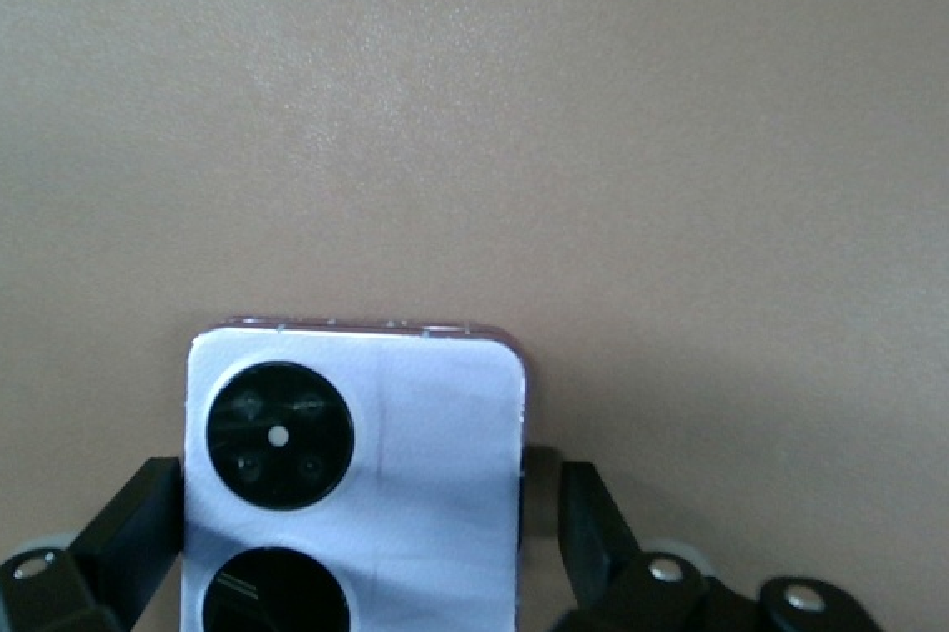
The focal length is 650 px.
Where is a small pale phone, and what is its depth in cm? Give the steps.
Pixel: (353, 449)
Opposite edges: (184, 478), (518, 485)
Span in pixels = √((518 - 184)² + (485 - 478)²) = 334 px
Real span ≈ 7.1 cm
Depth = focal length · real span / span in pixels = 650 · 7.1 / 334 = 13.8 cm
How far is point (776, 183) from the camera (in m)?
0.149
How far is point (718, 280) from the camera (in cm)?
15.0
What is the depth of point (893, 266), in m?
0.147
